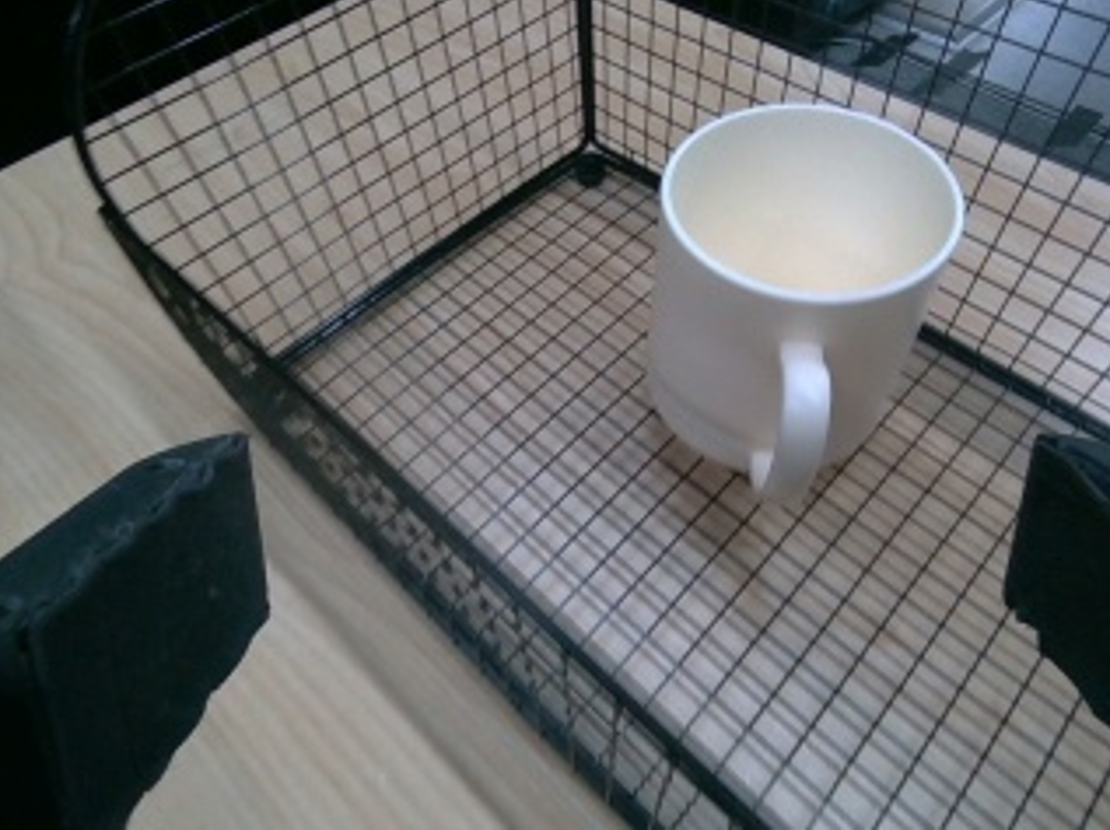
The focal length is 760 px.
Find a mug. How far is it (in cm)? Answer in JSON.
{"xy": [800, 271], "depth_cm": 26.5}
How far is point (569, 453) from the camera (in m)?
0.280
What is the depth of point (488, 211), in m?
0.349
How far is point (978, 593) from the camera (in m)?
0.240
